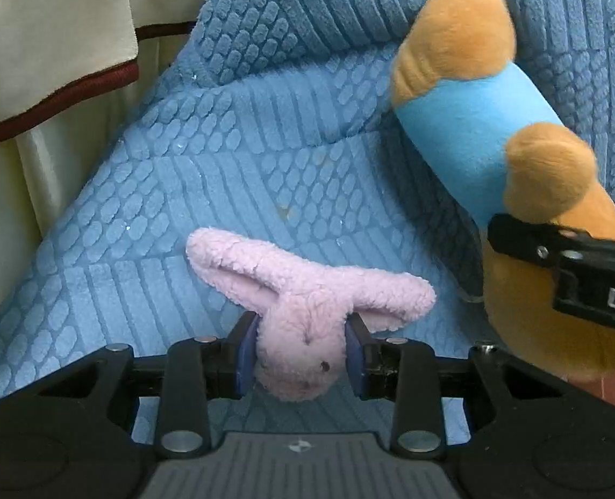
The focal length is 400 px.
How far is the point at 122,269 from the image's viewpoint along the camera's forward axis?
16.9cm

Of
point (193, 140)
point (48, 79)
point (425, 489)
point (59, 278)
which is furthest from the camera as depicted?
point (193, 140)

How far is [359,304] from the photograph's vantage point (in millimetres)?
156

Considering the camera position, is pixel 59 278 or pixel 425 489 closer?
pixel 425 489

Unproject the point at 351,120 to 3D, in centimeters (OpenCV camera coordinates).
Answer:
(2.8, -8.1, 24.6)

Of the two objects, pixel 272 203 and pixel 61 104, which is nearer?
pixel 61 104

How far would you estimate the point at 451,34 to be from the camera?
5.04 inches

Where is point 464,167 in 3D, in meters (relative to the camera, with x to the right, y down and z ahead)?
(0.065, -0.034, 0.156)

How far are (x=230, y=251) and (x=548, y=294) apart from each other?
136mm

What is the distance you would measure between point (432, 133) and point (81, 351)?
0.570 ft

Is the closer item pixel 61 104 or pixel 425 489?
pixel 425 489

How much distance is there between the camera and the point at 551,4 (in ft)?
0.513

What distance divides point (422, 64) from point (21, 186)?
195mm

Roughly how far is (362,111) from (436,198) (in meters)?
0.074

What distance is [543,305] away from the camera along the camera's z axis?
5.99 inches

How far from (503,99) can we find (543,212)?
0.151 feet

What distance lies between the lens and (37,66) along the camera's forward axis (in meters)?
0.121

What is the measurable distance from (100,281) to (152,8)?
15.9 cm

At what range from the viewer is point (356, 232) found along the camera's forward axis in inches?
9.34

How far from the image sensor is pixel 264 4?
0.622 ft

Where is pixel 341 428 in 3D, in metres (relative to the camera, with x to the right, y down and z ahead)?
(0.016, 0.085, 0.179)

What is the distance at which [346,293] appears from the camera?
0.154m

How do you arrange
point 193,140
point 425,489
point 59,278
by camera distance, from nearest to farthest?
1. point 425,489
2. point 59,278
3. point 193,140
